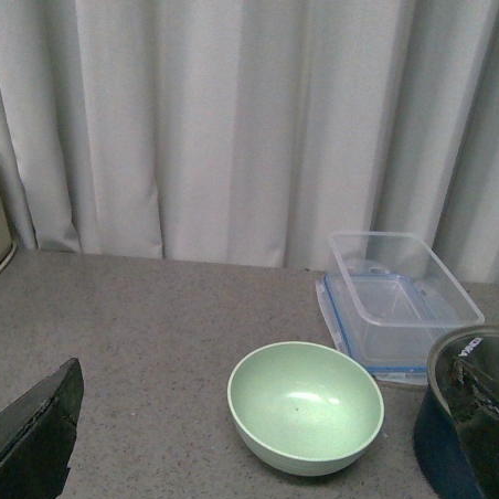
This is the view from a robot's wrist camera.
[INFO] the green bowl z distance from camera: 435 millimeters
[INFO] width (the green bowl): 133 millimeters
